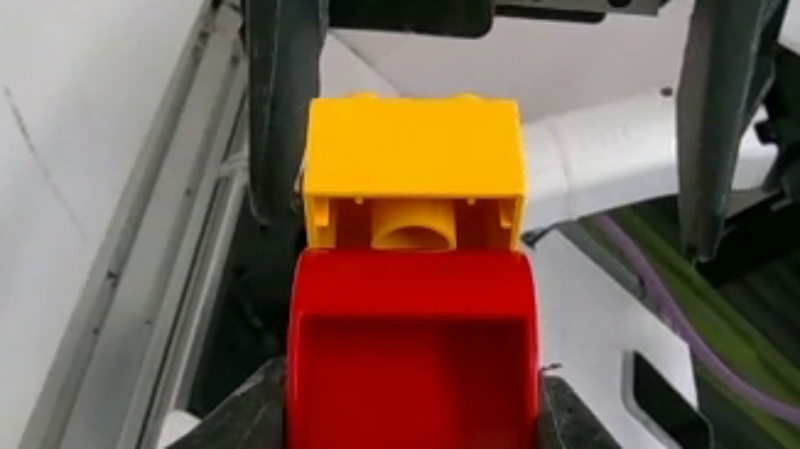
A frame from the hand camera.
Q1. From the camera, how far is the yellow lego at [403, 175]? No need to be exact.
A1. The yellow lego at [403, 175] sits 14 centimeters from the camera.

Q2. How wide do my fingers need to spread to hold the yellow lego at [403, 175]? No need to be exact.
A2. The width across the yellow lego at [403, 175] works out to 3 centimeters.

